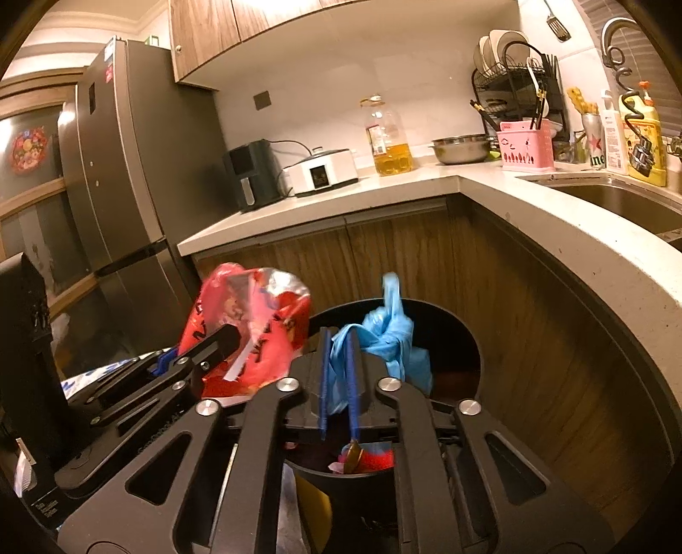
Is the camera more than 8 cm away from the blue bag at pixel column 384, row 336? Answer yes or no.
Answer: Yes.
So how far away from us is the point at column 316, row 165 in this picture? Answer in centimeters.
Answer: Around 89.1 cm.
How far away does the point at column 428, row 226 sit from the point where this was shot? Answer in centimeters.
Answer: Around 69.1 cm.
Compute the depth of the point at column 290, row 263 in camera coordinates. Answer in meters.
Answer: Around 0.815 m.
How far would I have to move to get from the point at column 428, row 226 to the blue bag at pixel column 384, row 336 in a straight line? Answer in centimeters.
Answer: Around 62.3 cm.
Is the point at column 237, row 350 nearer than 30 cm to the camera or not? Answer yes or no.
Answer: Yes.
